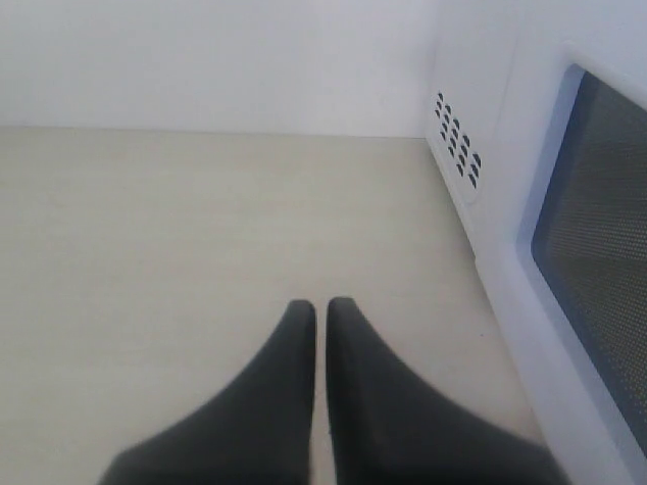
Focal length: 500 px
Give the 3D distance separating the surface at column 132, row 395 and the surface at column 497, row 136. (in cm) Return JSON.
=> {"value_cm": 30}
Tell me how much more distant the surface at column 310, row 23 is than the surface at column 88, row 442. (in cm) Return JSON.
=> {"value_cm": 25}
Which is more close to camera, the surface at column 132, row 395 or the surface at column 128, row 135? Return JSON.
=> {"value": "surface at column 132, row 395"}
